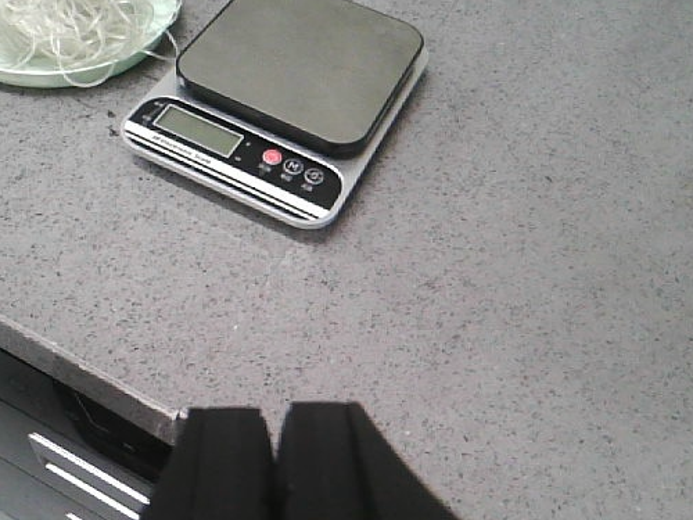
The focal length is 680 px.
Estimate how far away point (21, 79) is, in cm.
45.5
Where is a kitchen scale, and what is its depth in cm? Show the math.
Location: (277, 106)
Edge pixels: (193, 40), (375, 149)
Span in pixels = sqrt((375 - 193)^2 + (149 - 40)^2) = 212 px
Physical span: about 14.3 cm
Distance = focal length * physical span / span in pixels = 680 * 14.3 / 212 = 45.9 cm
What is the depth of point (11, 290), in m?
0.379
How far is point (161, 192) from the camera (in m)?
0.430
